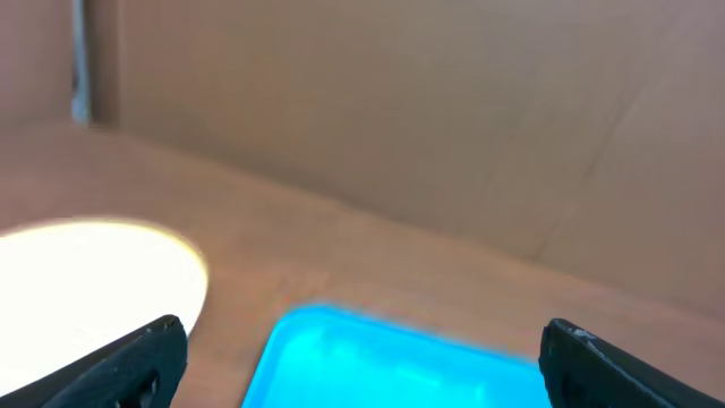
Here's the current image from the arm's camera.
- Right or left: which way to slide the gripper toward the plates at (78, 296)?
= left
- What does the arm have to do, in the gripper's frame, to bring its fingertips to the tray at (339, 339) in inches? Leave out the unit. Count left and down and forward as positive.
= 0.9, 7.7, 7.3
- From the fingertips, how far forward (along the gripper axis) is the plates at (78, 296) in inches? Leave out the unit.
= 6.7
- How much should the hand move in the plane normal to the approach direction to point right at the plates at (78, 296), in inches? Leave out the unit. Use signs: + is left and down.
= 9.5, 5.2
